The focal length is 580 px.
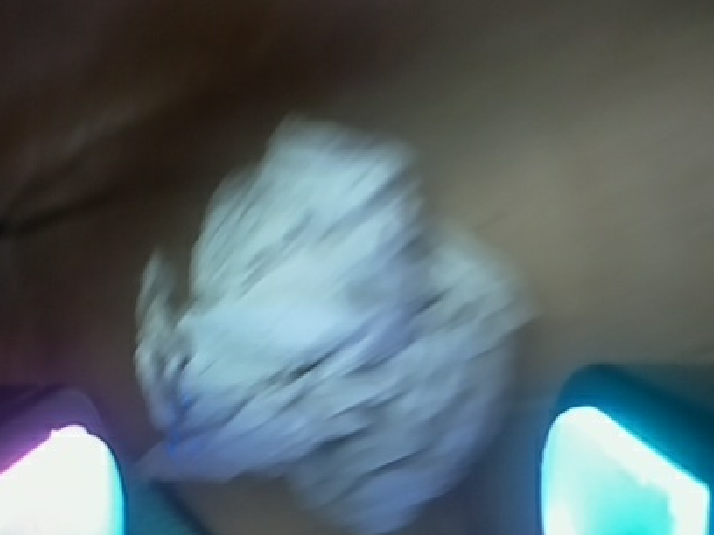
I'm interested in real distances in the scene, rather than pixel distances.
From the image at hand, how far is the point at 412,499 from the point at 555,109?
8.4 cm

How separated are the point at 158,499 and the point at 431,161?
99 mm

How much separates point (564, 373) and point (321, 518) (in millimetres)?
59

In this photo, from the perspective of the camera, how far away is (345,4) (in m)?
0.12

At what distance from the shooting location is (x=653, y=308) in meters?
0.12

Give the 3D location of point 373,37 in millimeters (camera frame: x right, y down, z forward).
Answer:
(4, -50, 122)

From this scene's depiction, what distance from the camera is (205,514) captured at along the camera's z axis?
0.13 m

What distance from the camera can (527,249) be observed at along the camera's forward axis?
0.12 metres

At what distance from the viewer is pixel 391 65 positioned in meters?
0.12

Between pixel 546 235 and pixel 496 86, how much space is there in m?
0.03

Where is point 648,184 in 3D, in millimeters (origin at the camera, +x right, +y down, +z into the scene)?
(57, -16, 115)

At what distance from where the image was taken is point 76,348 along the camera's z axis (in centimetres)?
13.5

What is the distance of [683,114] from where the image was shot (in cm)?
11.3

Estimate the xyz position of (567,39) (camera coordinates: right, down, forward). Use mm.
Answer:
(43, -46, 115)

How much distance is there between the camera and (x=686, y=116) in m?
0.11

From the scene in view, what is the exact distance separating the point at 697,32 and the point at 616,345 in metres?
0.06

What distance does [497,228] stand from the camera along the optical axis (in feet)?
0.39
